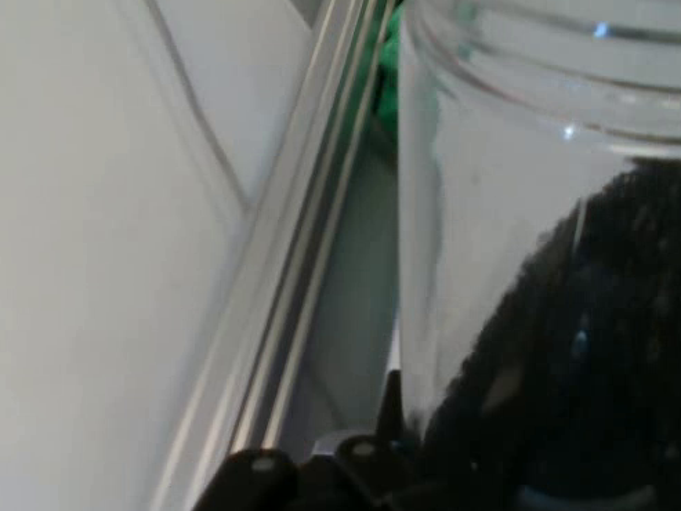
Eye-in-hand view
Need depth of the spot at pixel column 98, row 148 from the camera.
Answer:
The camera is 0.642 m from the spot at pixel column 98, row 148.
Need depth of the spot at pixel column 209, row 293 from the camera.
Answer:
The camera is 0.699 m from the spot at pixel column 209, row 293.
Need depth of the spot at pixel column 350, row 242 from the camera.
Answer:
The camera is 0.821 m from the spot at pixel column 350, row 242.
Need depth of the spot at pixel column 336, row 69 from the camera.
Answer:
The camera is 0.833 m from the spot at pixel column 336, row 69.
Need depth of the spot at pixel column 102, row 207 from the camera.
Answer:
The camera is 0.634 m from the spot at pixel column 102, row 207.
Need depth of the spot at pixel column 369, row 270 from the camera.
Answer:
The camera is 0.846 m from the spot at pixel column 369, row 270.
